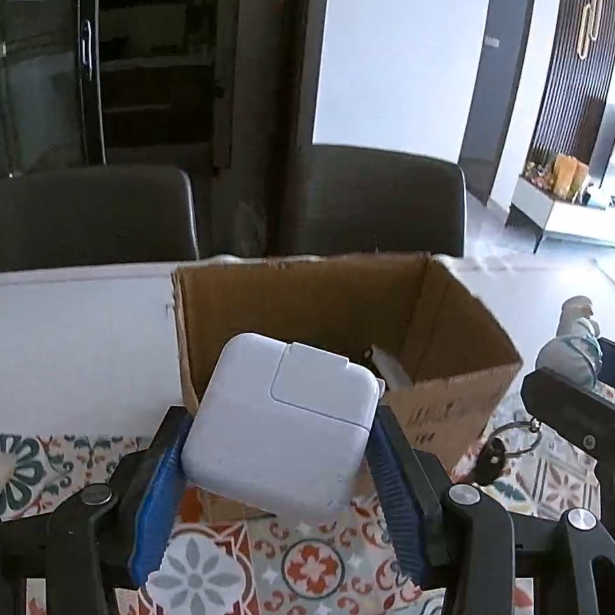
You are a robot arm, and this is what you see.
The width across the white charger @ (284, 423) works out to 43 mm.
